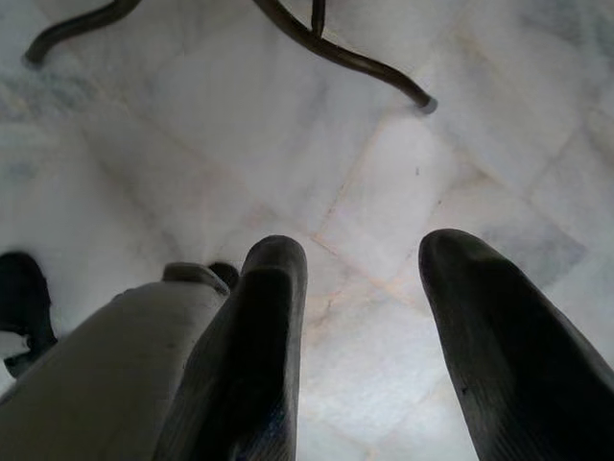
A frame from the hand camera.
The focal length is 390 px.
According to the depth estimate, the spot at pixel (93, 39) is 24in from the camera.
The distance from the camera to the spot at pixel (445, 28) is 25in.
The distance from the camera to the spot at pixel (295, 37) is 18in.
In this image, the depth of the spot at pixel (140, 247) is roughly 24in.
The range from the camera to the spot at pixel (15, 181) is 24in.
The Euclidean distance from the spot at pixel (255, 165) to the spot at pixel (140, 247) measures 9in.
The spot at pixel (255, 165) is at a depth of 24in.
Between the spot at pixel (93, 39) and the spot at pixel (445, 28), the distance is 22in.
